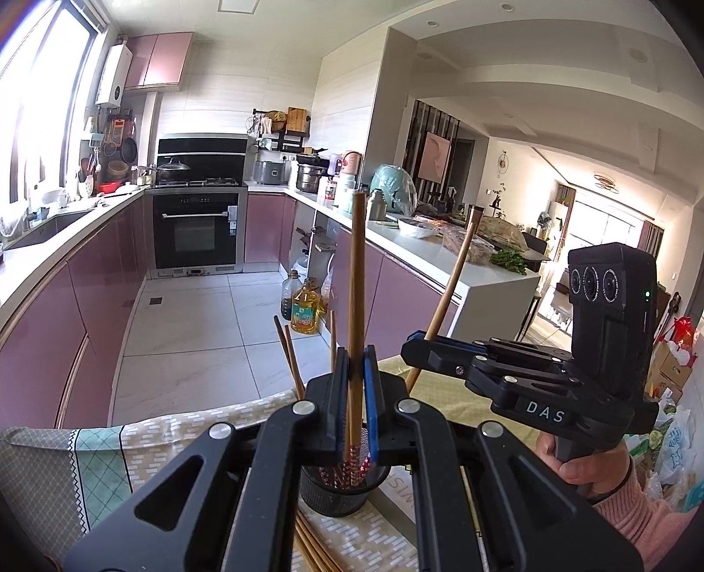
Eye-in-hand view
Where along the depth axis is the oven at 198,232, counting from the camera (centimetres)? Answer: 197.0 centimetres, roughly.
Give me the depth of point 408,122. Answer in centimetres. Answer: It's 304.9 centimetres away.
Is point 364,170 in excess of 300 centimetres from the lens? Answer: no
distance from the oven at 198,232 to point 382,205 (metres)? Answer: Looks like 1.564 metres.
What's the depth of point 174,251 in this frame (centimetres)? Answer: I'd say 192.0 centimetres.
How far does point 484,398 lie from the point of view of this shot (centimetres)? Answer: It's roughly 42.5 centimetres from the lens.
